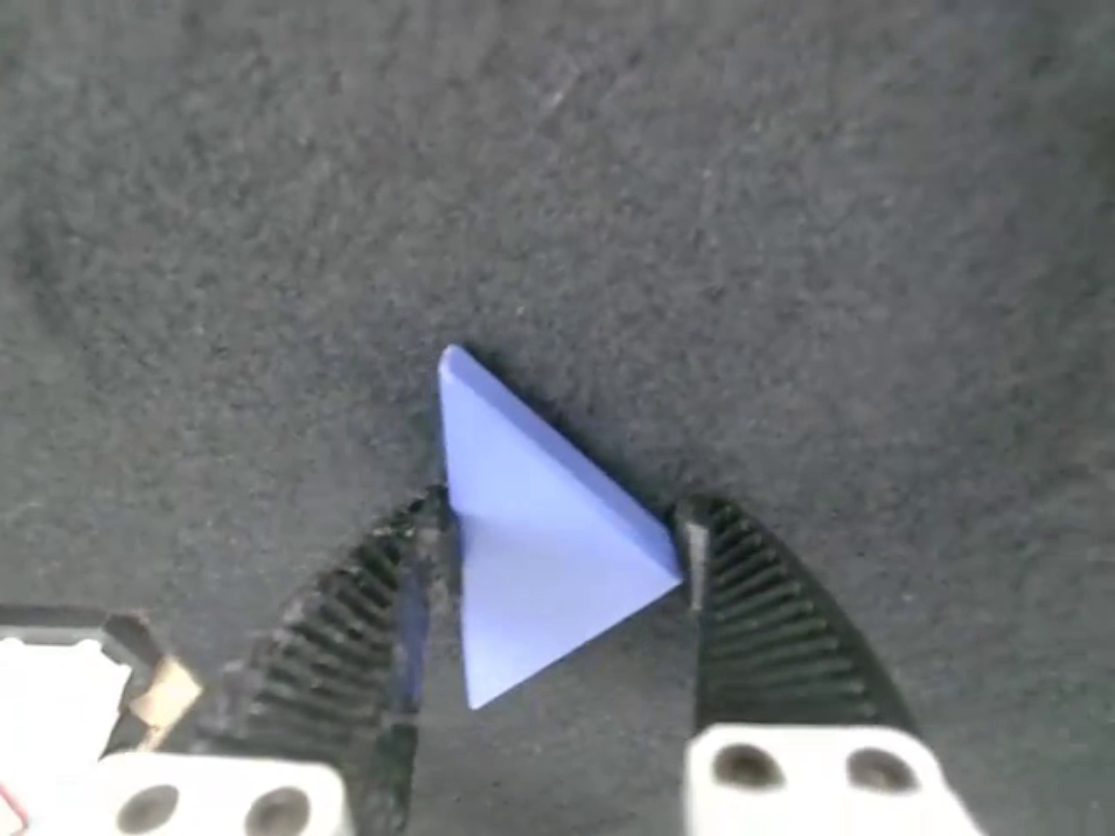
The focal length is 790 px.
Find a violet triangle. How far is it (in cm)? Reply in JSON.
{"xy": [532, 523], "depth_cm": 12.5}
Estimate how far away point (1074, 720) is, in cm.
14.1
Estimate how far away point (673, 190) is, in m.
0.098
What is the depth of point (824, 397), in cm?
11.1
